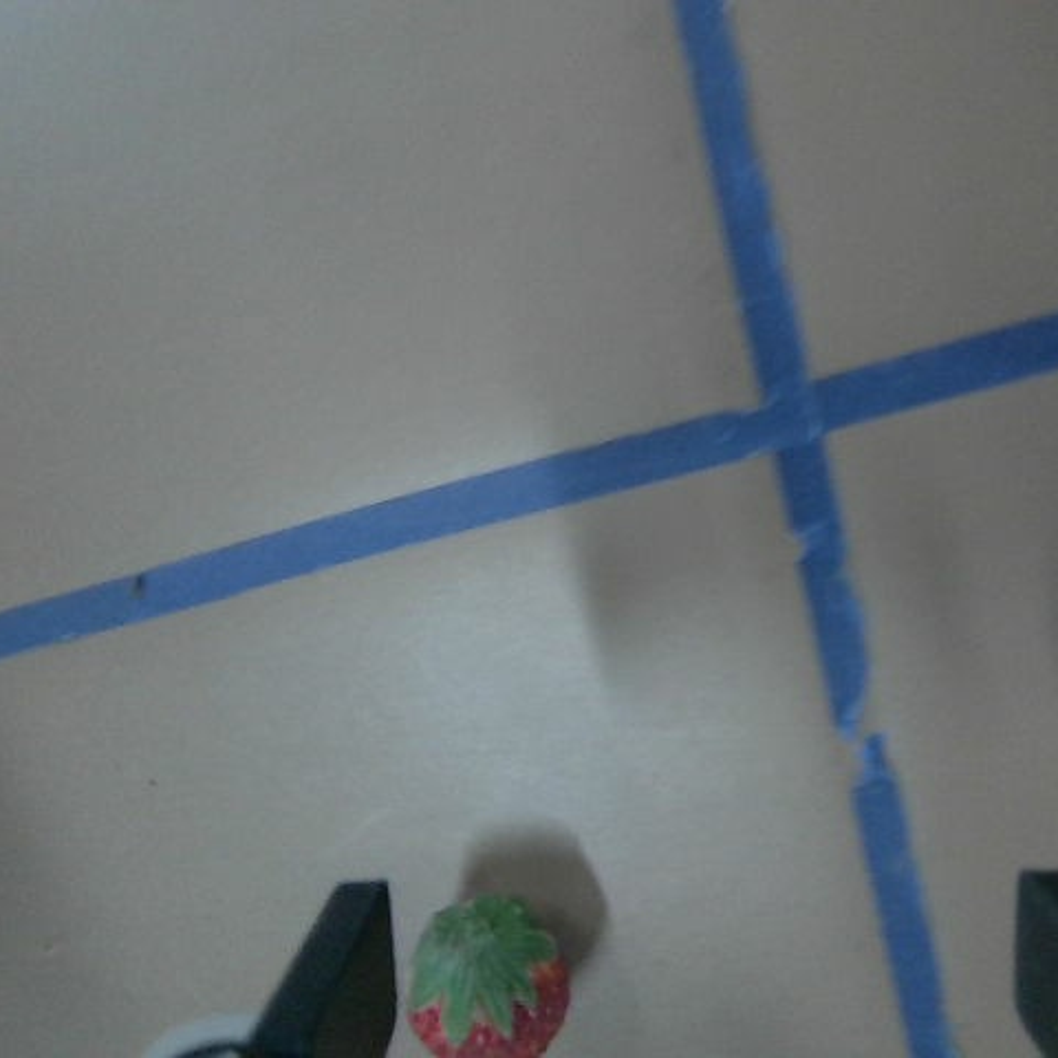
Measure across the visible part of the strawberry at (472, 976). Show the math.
Actual size ~ 3.1 cm
Edge pixels: (411, 976), (567, 976)
Size in the image = 567 - 411 = 156 px
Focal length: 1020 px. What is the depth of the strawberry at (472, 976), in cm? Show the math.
Depth = focal length * actual size / size in the image = 1020 * 3.1 / 156 = 20.3 cm
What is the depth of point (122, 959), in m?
0.230
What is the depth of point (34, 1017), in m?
0.236
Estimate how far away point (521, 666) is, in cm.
20.5
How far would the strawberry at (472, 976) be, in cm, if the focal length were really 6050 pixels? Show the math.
Depth = focal length * actual size / size in the image = 6050 * 3.1 / 156 = 120.2 cm
